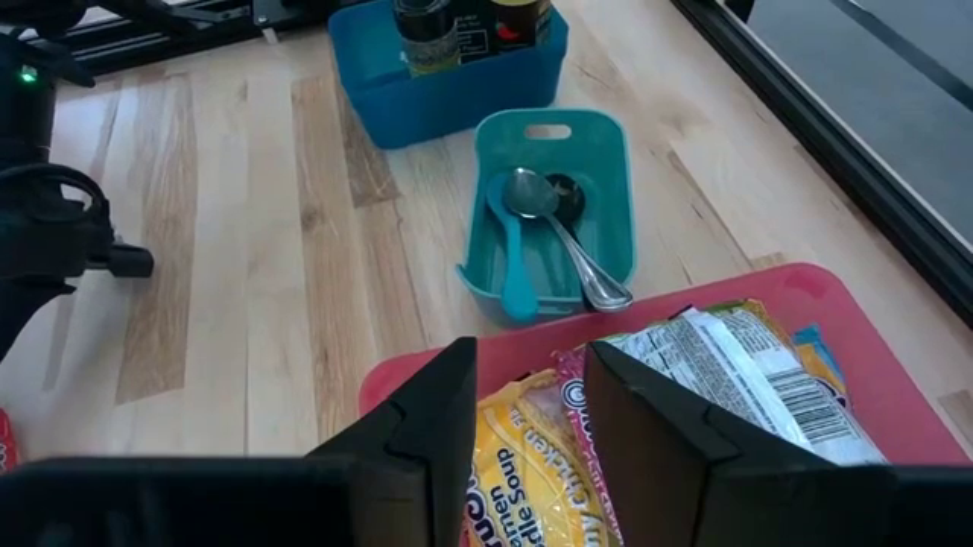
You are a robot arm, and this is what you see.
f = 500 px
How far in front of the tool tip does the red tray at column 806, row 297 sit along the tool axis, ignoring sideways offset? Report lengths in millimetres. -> Roughly 144 mm
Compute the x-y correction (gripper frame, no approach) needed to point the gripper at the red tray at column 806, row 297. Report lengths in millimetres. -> 159 mm to the right; 46 mm down
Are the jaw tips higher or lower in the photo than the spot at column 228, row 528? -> Higher
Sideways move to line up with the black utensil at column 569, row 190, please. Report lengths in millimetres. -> 52 mm to the right
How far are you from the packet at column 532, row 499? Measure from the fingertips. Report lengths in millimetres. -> Roughly 153 mm
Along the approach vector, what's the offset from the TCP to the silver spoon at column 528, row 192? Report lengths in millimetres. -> Roughly 271 mm
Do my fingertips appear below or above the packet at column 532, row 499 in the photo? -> Above
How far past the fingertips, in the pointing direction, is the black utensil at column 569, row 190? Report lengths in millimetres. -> Roughly 278 mm
